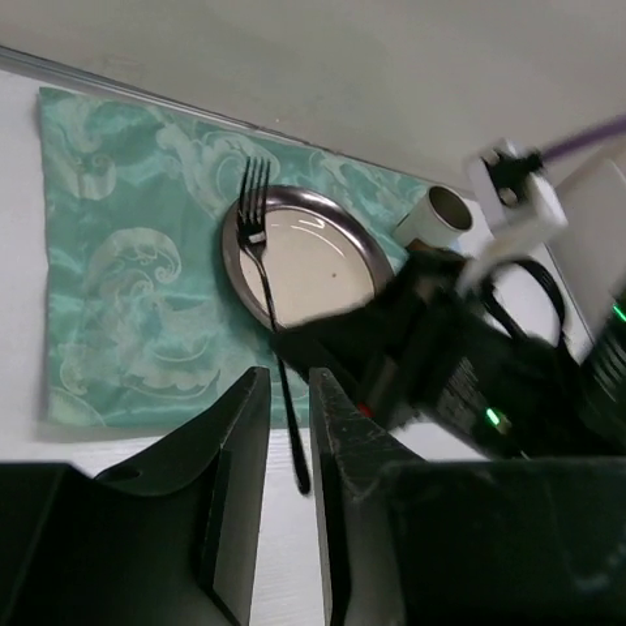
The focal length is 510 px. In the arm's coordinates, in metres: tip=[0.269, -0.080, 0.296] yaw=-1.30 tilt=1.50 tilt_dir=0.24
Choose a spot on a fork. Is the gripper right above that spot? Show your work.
Fork: pixel (252, 209)
Going straight down, the gripper lands at: (110, 545)
Offset right in the image ≈ 0.076 m
Offset up in the image ≈ 0.351 m
Image right, in the arm's axes = (cos(yaw), sin(yaw)) = (cos(-1.30), sin(-1.30)) = (0.267, -0.964)
Image up, in the arm's axes = (-sin(yaw), cos(yaw)) = (0.964, 0.267)
Move = offset right · image right + offset up · image up = 0.076 · (0.267, -0.964) + 0.351 · (0.964, 0.267) = (0.359, 0.020) m
Target = tip + move = (0.269, -0.080) + (0.359, 0.020) = (0.628, -0.060) m
Length of the move = √(0.359² + 0.020²) = 0.360 m
Lined up (within 0.02 m)? 0.360 ≥ 0.02, so no
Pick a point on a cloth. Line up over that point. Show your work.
Cloth: pixel (153, 333)
Going straight down, the gripper lands at: (110, 545)
Offset right in the image ≈ 0.000 m
Offset up in the image ≈ 0.176 m
Image right, in the arm's axes = (cos(yaw), sin(yaw)) = (cos(-1.30), sin(-1.30)) = (0.267, -0.964)
Image up, in the arm's axes = (-sin(yaw), cos(yaw)) = (0.964, 0.267)
Move = offset right · image right + offset up · image up = 0.000 · (0.267, -0.964) + 0.176 · (0.964, 0.267) = (0.170, 0.047) m
Target = tip + move = (0.269, -0.080) + (0.170, 0.047) = (0.439, -0.033) m
Length of the move = √(0.170² + 0.047²) = 0.176 m
Lined up before the move (within 0.02 m)? 0.176 ≥ 0.02, so no
